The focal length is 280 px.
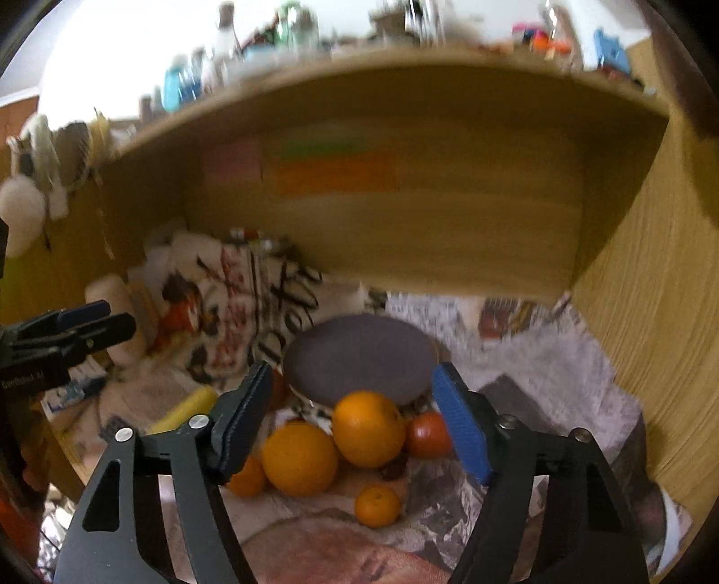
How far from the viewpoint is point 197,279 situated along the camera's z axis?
0.412 meters

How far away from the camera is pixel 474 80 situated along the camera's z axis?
17.2 cm

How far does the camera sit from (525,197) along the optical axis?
0.340 m

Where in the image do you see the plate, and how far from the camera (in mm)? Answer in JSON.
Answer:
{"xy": [360, 364], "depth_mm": 344}

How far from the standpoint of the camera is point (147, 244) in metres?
0.436

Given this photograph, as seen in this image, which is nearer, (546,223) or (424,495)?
(424,495)

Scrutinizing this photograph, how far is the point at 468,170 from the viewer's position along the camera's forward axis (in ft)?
1.157

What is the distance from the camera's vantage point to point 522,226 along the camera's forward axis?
36.1 centimetres

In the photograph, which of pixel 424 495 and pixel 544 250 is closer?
pixel 424 495

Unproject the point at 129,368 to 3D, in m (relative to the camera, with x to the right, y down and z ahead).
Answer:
(-0.343, 0.109, 0.314)

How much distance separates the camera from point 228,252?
0.386 m

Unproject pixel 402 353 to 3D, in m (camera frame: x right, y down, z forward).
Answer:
(0.066, 0.073, 0.354)

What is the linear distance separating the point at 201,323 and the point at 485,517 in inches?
18.63

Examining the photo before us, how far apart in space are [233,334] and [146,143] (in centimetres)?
33.2

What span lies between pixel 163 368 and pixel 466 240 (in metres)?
0.496

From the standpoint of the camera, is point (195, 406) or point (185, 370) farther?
point (185, 370)

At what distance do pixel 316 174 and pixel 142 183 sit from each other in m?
0.358

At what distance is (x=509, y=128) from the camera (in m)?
0.301

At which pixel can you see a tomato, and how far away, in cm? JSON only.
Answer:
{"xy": [429, 434], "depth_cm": 21.0}
